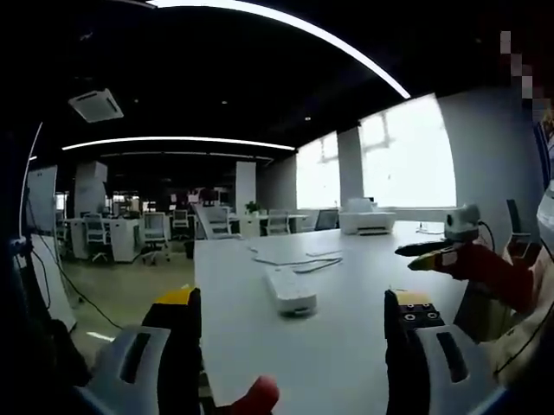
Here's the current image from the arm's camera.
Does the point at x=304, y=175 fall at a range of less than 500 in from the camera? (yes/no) yes
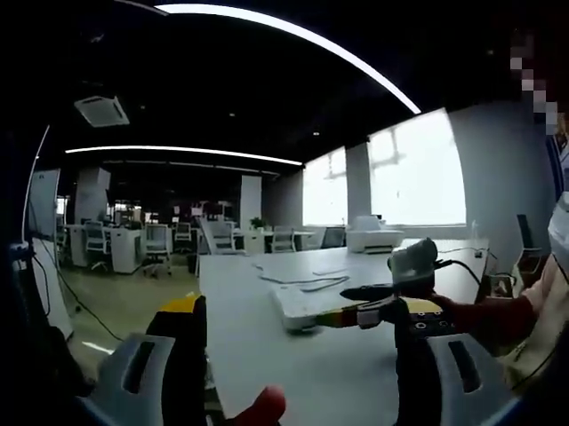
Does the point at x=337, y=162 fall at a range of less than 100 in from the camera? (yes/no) no
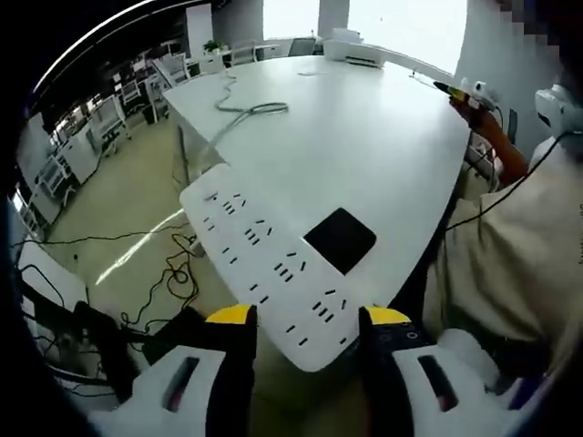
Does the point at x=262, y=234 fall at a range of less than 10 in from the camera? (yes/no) yes
